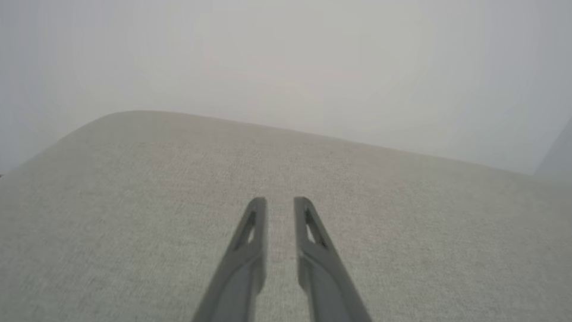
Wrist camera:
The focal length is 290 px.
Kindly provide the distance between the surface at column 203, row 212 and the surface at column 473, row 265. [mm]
263 mm.
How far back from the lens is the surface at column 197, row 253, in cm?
23.6 cm.
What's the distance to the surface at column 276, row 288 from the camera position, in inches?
8.6 in.
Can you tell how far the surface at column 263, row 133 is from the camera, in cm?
46.2 cm.
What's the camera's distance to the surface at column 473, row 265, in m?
0.266 m.
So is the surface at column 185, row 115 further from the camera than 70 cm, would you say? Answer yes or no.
No.
